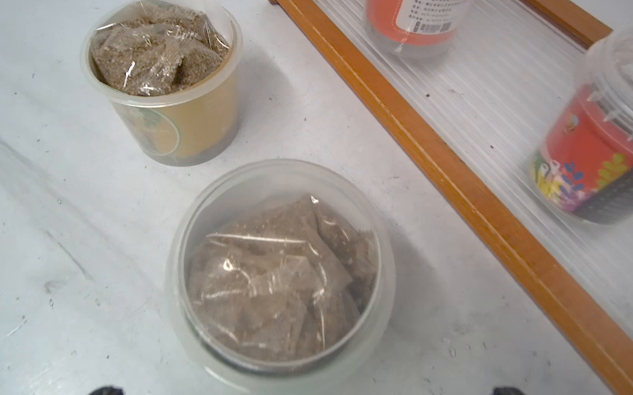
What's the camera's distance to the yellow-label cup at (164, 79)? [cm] 18 centimetres
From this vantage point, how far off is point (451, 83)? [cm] 27 centimetres
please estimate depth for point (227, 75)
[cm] 18 centimetres
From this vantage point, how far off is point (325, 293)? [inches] 5 inches
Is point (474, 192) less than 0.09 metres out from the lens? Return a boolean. False
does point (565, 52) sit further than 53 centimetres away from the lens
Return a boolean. False
